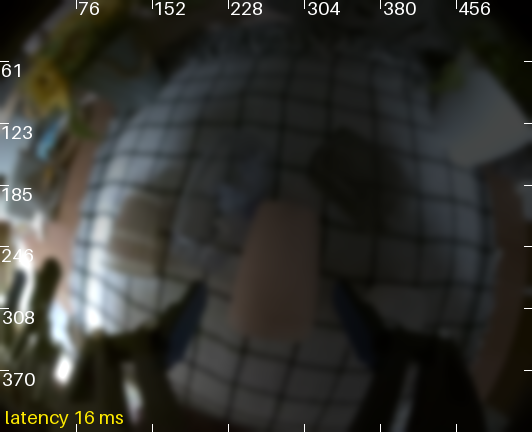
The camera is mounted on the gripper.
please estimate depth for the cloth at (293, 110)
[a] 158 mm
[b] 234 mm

[b] 234 mm

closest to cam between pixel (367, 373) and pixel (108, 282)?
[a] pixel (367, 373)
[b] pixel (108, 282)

[a] pixel (367, 373)

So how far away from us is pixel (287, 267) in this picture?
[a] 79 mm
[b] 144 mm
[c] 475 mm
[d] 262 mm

[b] 144 mm

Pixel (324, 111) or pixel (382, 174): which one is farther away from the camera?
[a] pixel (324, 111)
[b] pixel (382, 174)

[a] pixel (324, 111)

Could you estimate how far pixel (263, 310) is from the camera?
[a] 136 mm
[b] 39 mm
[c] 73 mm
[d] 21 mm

[a] 136 mm

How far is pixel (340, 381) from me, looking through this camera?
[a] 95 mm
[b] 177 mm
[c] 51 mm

[b] 177 mm

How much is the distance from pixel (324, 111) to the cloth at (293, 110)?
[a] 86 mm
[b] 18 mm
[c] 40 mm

[c] 40 mm

